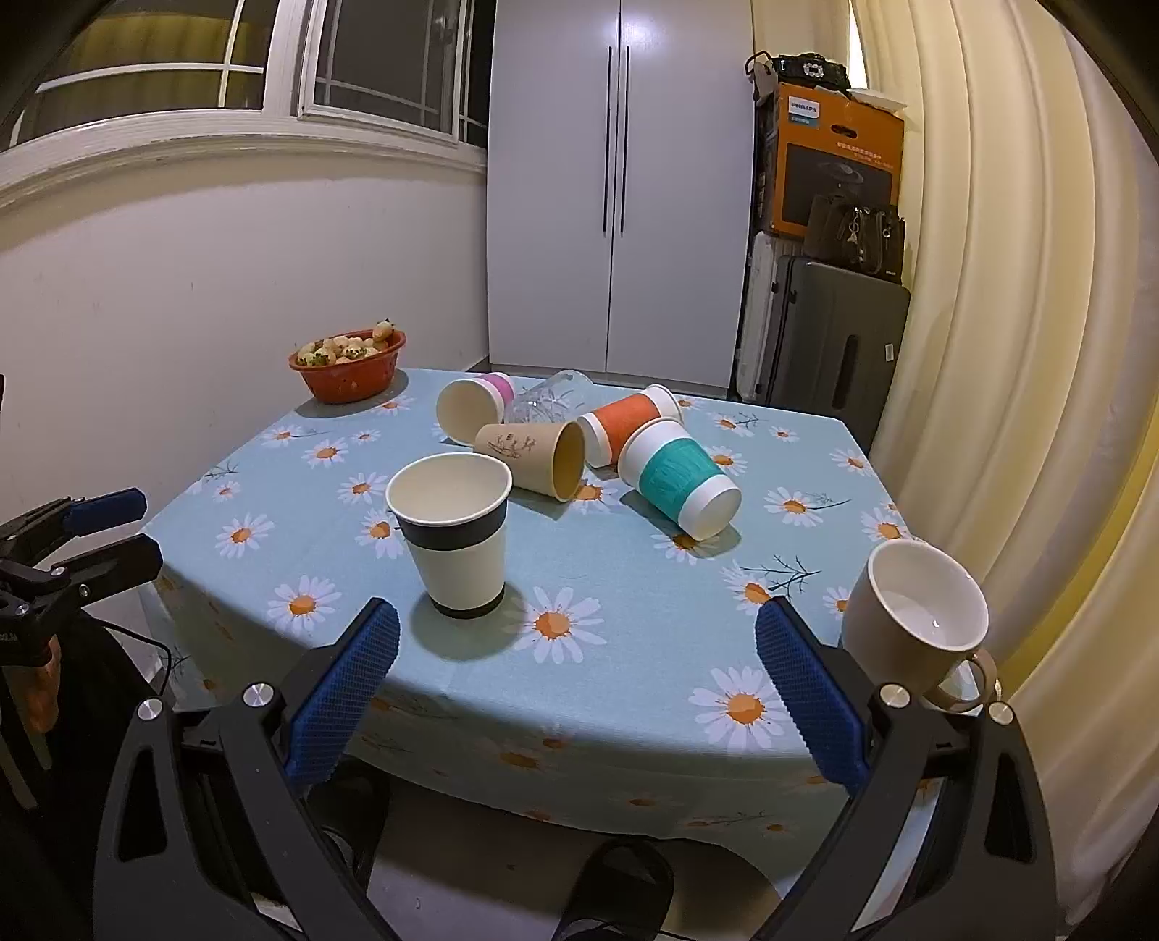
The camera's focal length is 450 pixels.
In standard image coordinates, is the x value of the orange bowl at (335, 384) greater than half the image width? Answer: No.
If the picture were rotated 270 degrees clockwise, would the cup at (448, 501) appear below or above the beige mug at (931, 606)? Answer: Below.
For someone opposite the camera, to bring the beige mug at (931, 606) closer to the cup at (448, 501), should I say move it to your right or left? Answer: Right.
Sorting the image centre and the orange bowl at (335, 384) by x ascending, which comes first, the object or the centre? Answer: The object.
